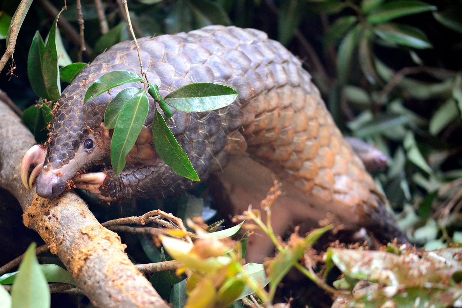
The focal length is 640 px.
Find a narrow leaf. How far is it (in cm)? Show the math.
Position in the image: (52, 63)
Endpoints: (51, 98), (63, 7)
Apparent size = √((63 - 51)² + (98 - 7)²) = 92 px
Real size ≈ 10.5 cm
Distance from the camera = focal length · real size / apparent size = 640 · 10.5 / 92 = 73.0 cm
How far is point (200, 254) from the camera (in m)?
0.525
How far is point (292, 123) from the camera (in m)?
0.867
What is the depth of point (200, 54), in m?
0.761
